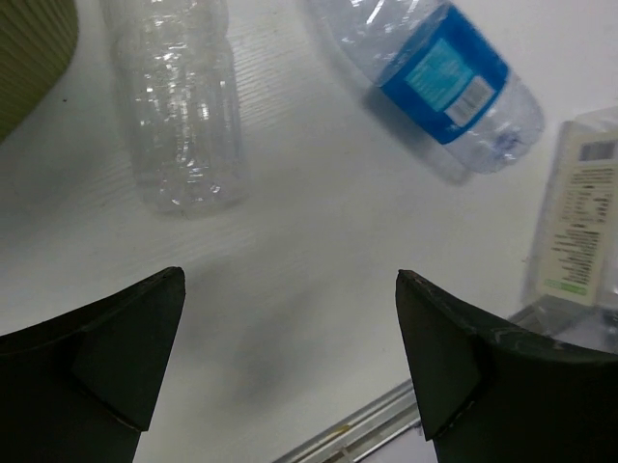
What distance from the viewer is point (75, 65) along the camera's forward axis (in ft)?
0.732

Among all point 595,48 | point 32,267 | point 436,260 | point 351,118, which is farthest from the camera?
point 595,48

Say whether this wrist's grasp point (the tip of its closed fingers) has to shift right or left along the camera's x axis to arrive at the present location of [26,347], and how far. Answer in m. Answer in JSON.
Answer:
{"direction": "left", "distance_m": 0.048}

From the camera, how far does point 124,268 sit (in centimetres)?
24.4

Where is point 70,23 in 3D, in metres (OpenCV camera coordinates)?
(-0.127, -0.117, 0.207)

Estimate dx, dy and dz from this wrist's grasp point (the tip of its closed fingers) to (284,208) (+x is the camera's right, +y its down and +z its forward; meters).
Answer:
(-0.007, -0.036, 0.122)

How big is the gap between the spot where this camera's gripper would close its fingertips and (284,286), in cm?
13.0

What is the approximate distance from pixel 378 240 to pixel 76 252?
0.209 meters

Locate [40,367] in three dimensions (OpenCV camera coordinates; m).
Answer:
(-0.049, 0.025, 0.070)

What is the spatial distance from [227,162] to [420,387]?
0.190m

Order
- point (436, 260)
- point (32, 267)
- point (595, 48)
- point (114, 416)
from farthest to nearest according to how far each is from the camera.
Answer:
1. point (595, 48)
2. point (436, 260)
3. point (32, 267)
4. point (114, 416)

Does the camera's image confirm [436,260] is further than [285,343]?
Yes

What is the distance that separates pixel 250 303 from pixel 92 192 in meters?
0.126

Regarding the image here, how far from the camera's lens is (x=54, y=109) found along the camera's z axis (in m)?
0.222

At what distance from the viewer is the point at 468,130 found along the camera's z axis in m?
0.256

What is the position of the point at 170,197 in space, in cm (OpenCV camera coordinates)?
(-8.6, -2.5, 24.7)

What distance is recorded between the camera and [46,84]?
8.32 inches

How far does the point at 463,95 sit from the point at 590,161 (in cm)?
14.7

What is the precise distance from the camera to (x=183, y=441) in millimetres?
268

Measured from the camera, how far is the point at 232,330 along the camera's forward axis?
27.0cm

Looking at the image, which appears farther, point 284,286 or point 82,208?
point 284,286

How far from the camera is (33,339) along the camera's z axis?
79mm

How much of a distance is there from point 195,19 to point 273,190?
120 millimetres

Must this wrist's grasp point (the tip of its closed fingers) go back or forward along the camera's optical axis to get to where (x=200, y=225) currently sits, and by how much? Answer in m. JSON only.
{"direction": "forward", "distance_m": 0.106}

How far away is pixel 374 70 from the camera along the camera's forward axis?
28.0 centimetres

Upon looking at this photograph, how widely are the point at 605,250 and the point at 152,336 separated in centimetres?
32.3
